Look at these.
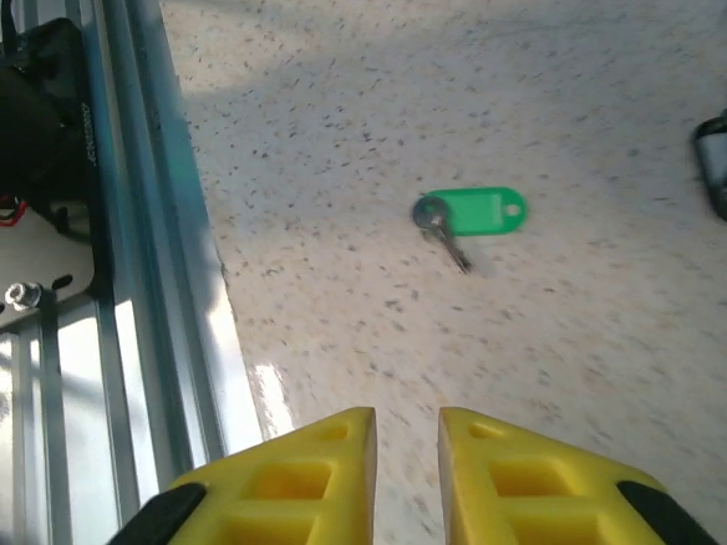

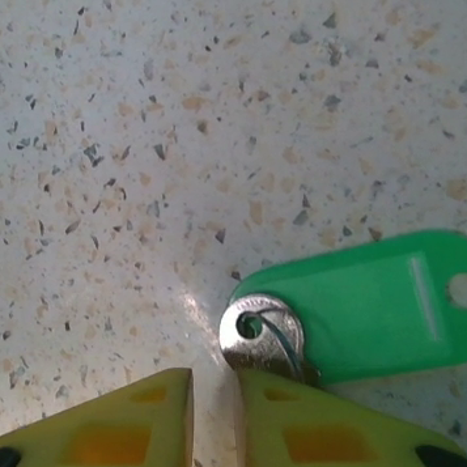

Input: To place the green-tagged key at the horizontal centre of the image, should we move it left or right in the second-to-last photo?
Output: Left
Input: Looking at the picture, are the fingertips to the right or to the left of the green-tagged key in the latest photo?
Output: Left
